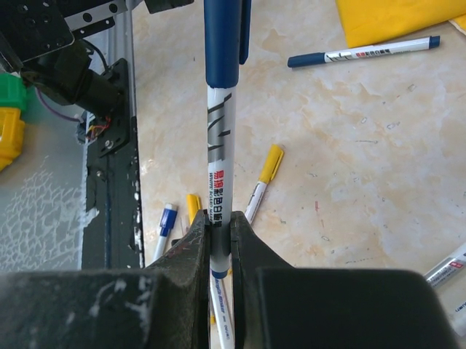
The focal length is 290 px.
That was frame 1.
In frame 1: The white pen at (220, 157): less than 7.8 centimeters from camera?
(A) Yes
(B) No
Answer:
(B)
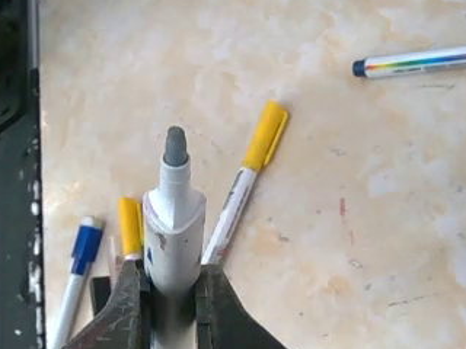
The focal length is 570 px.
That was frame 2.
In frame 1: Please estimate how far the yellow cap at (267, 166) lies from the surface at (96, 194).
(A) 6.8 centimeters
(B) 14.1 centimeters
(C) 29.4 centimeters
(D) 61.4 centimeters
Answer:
(C)
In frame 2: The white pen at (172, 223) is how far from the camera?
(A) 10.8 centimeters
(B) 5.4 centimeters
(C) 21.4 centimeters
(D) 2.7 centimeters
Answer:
(A)
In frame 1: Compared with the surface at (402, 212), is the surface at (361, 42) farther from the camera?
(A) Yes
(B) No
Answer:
(A)
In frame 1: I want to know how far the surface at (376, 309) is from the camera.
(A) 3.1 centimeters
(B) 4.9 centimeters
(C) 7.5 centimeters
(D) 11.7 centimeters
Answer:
(A)
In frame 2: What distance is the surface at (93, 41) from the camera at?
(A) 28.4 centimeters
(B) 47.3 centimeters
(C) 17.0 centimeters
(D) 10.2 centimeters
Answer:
(B)
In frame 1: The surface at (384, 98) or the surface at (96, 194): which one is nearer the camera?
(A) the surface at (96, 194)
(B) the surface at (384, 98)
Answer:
(B)
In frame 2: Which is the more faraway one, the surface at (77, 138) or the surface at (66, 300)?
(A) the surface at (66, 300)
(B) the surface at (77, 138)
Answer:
(B)
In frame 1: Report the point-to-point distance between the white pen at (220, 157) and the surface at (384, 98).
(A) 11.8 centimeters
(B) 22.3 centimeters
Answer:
(B)
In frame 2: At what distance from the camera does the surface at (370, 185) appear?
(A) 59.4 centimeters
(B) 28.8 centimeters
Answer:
(B)
